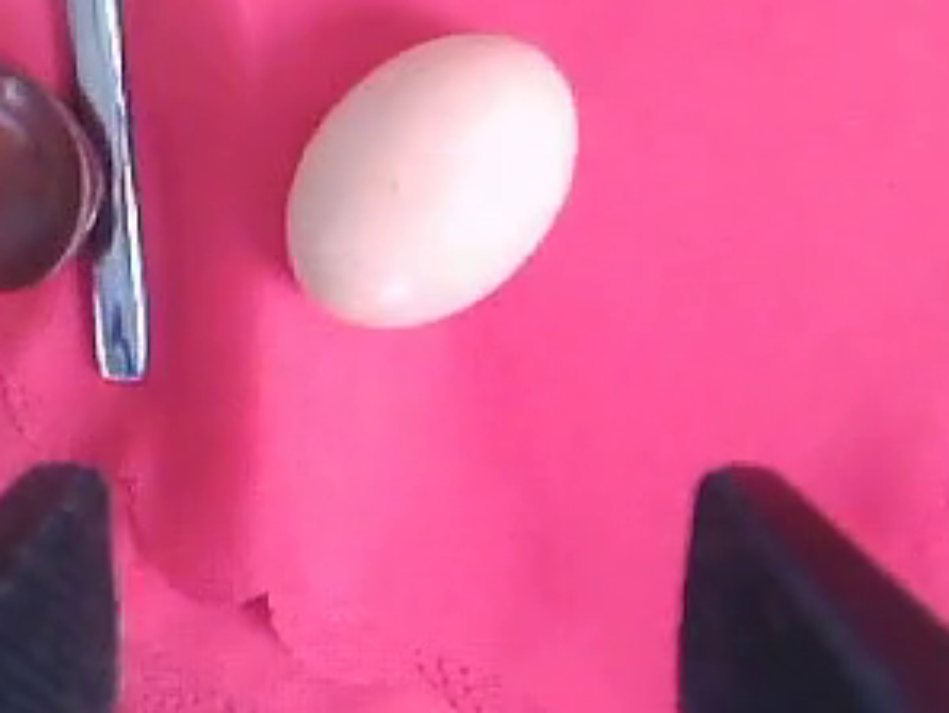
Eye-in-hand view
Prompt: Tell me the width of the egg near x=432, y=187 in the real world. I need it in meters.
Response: I'd put it at 0.057 m.

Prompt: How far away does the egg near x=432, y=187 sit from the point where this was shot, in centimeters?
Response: Roughly 25.5 cm.

